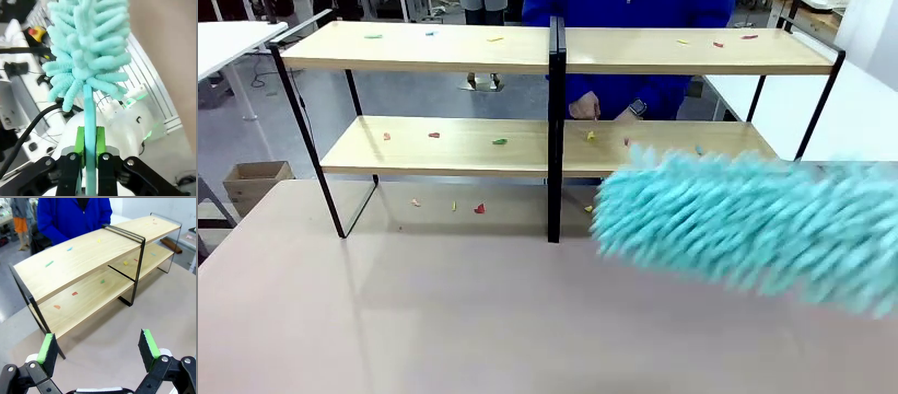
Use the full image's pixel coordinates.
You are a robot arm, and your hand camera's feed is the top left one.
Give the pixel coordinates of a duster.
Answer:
[86,45]

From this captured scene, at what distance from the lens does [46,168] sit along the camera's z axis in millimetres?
86

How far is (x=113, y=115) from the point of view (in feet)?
2.00

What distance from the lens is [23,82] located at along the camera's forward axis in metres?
0.83

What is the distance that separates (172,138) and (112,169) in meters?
1.39

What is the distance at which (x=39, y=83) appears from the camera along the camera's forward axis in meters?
0.75

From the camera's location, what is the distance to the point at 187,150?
1180mm

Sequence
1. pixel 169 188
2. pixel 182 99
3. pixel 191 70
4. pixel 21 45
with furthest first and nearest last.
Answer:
1. pixel 21 45
2. pixel 182 99
3. pixel 191 70
4. pixel 169 188

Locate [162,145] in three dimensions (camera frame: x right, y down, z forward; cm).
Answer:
(63.2, 45.9, 130.5)

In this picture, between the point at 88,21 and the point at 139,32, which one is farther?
the point at 139,32

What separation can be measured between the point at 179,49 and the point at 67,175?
17.12 inches

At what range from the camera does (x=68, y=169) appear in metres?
0.09

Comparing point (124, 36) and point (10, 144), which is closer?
point (124, 36)

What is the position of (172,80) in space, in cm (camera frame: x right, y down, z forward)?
(22.5, -5.2, 40.5)

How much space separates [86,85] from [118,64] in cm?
2.9

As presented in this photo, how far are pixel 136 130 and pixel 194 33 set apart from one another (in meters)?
0.34

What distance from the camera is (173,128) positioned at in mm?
560

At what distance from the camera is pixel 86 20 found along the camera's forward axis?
101 mm
